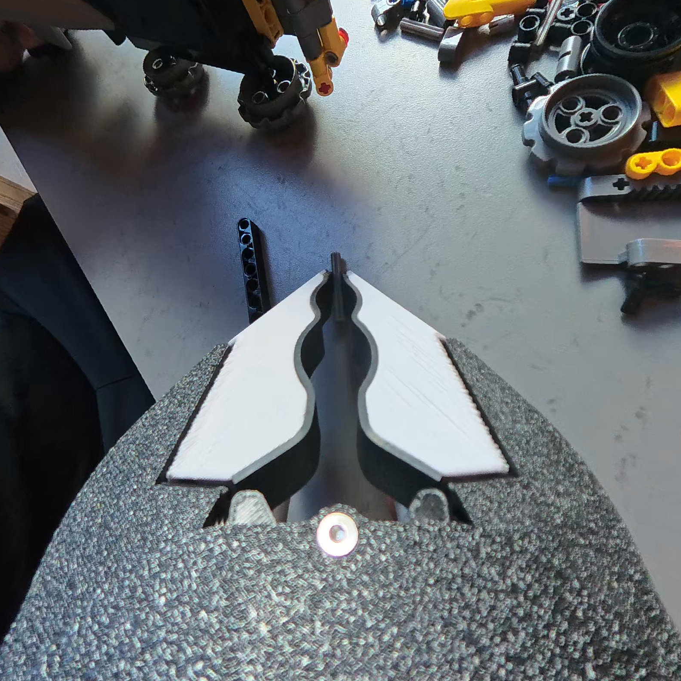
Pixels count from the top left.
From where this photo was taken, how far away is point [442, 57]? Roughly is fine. 15 centimeters
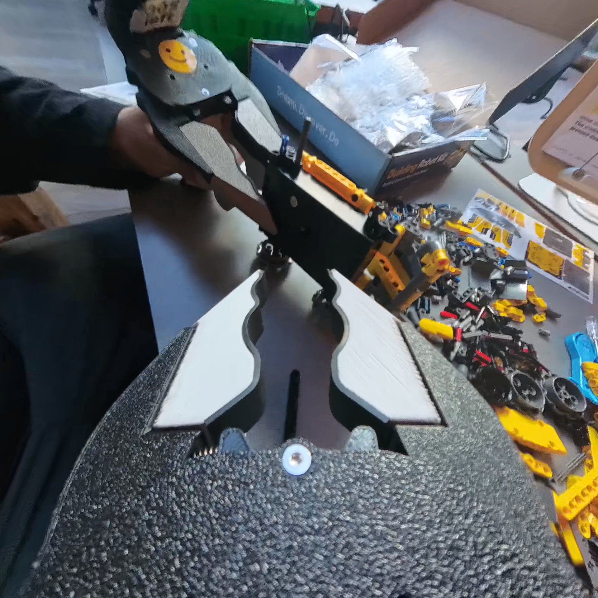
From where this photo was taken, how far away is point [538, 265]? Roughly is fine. 34 centimeters
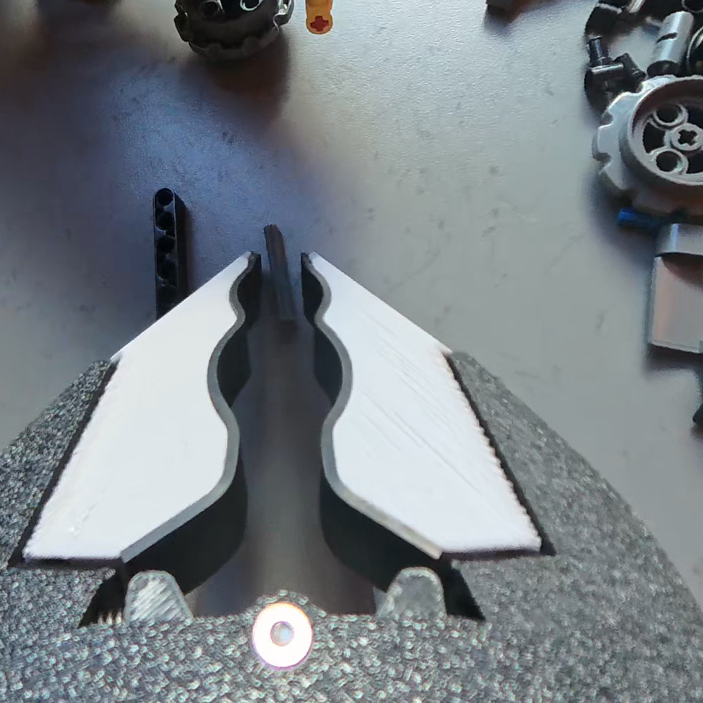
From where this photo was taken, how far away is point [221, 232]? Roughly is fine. 16 centimeters
